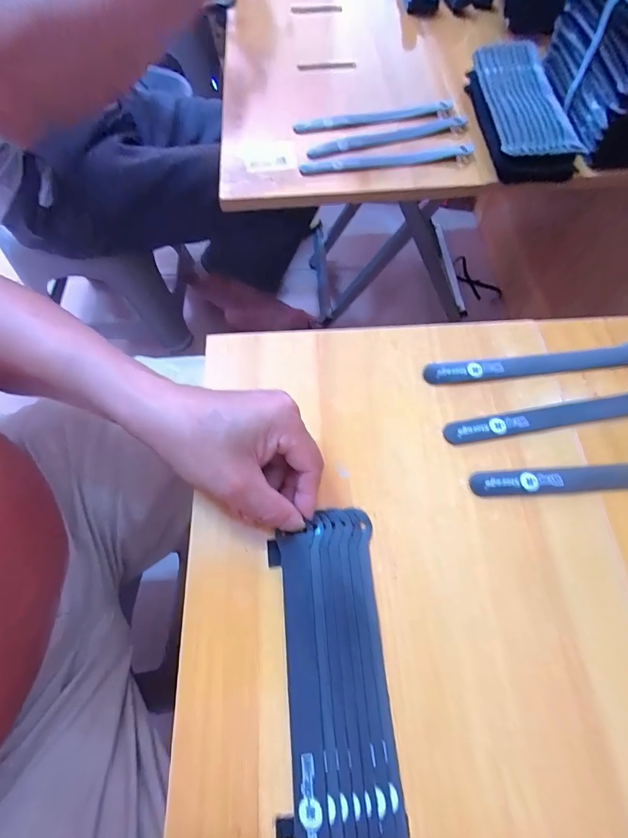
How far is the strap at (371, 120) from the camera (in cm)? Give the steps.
Endpoints: (292, 129), (452, 107)
True span ≈ 20.5 cm
Span in pixels = √((452 − 292)² + (129 − 107)²) = 162 px
Focal length ≈ 380 px
Depth = focal length × true span / span in pixels = 380 × 20.5 / 162 = 48.1 cm
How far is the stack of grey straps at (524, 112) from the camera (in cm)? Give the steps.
Endpoints: (499, 43), (550, 182)
True span ≈ 17.9 cm
Span in pixels = √((550 − 499)² + (182 − 43)²) = 148 px
Depth = focal length × true span / span in pixels = 380 × 17.9 / 148 = 46.0 cm
